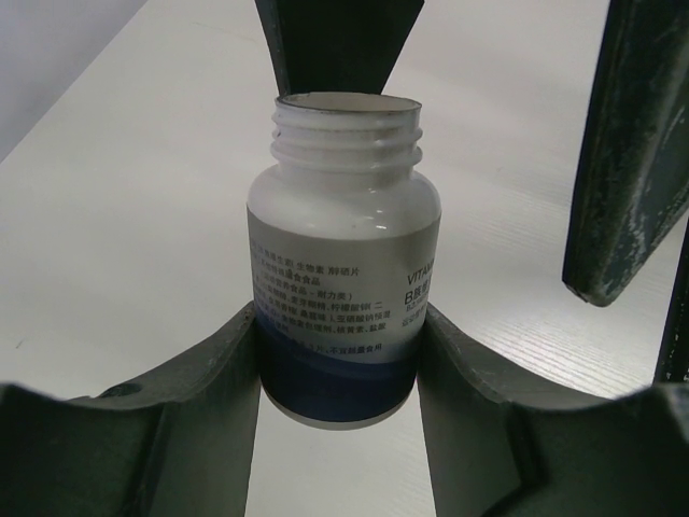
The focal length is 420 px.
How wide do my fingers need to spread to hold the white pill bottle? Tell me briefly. Close to 5.0 centimeters.
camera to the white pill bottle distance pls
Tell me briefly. That's 9.6 centimeters.
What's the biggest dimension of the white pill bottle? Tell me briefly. It's about 9.7 centimeters long.
